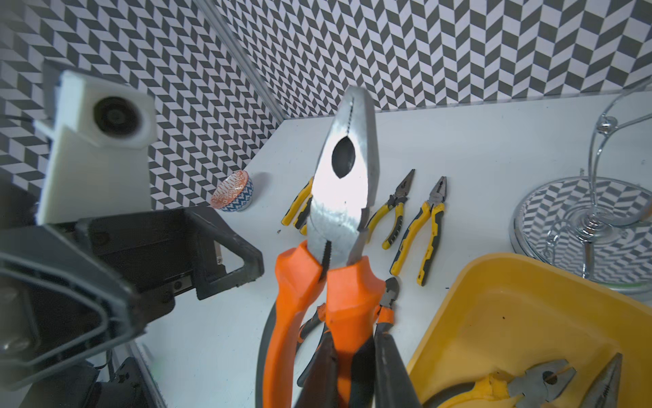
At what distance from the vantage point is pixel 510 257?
21.8 centimetres

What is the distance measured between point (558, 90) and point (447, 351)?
45.4 centimetres

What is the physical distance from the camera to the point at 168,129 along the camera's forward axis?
2.062 ft

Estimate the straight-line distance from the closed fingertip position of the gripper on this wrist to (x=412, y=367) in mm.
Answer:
158

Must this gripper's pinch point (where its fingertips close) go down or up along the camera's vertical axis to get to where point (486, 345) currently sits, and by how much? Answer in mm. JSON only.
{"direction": "down", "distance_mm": 80}

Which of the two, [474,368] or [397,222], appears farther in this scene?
[397,222]

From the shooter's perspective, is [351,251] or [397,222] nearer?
[351,251]

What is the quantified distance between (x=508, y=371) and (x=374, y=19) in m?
0.573

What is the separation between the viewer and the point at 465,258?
0.300m

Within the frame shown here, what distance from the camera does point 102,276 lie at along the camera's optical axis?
9.3 centimetres

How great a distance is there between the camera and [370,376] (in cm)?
7.0

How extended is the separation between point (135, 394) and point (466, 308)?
0.522 meters

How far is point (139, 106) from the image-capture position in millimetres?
141

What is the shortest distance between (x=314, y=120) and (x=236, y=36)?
336mm

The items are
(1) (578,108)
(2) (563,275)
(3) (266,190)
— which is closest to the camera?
(2) (563,275)

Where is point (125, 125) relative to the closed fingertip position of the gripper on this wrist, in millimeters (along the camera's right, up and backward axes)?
(-133, 100, -44)

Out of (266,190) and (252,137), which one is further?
(252,137)

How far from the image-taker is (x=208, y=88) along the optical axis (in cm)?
68.5

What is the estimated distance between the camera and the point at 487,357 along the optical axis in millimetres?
235

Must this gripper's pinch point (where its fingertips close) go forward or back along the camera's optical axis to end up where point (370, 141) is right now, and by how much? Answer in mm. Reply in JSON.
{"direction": "back", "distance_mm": 20}

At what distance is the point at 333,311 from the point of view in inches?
2.98

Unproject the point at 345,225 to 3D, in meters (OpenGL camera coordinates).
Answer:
(0.002, -0.004, -0.079)

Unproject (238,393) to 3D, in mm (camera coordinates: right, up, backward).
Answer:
(-146, -239, -321)

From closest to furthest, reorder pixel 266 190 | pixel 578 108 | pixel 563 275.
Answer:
1. pixel 563 275
2. pixel 578 108
3. pixel 266 190

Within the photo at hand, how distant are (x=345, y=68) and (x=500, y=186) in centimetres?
44.8

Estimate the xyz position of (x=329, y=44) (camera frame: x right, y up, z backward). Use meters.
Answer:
(-0.029, 0.381, -0.552)

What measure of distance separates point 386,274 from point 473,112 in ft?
1.157
